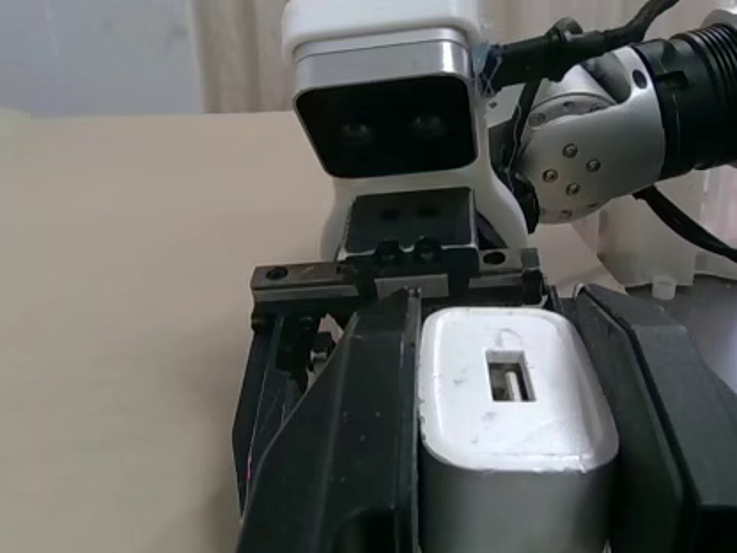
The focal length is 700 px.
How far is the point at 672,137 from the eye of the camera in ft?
0.824

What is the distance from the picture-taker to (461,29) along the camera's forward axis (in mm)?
153

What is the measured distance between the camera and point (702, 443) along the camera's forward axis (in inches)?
2.47

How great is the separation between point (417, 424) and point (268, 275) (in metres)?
0.126

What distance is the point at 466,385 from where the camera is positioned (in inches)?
3.26

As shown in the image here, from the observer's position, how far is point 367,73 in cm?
15.3

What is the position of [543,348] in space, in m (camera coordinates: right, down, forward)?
(0.023, 0.009, 0.090)

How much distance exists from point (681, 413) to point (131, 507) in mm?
176

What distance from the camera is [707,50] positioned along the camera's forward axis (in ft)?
0.818

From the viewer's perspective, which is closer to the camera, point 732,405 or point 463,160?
point 732,405

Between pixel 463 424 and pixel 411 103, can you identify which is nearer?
pixel 463 424

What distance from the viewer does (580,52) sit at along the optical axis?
179mm

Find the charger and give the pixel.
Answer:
(507,442)

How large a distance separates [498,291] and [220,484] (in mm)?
98

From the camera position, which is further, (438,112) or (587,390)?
(438,112)

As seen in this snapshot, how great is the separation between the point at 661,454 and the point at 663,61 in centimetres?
22.8

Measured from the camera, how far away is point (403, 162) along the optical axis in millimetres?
176

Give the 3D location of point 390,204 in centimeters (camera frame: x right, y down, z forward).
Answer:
(0.6, -1.9, 18.4)
